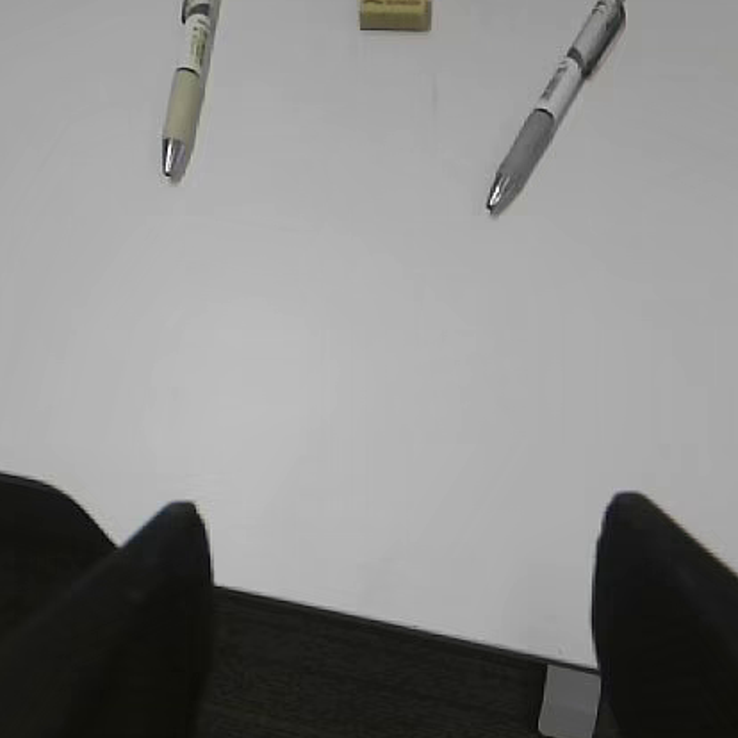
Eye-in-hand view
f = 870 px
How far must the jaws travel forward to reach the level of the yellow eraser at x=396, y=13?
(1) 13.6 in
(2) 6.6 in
1
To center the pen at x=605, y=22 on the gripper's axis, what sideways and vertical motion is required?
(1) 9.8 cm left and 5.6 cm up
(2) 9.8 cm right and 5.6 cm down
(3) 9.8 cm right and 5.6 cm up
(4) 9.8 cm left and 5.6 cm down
3
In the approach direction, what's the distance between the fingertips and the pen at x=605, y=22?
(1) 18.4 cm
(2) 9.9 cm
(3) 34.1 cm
3
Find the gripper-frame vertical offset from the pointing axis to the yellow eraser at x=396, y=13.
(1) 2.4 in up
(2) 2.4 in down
1
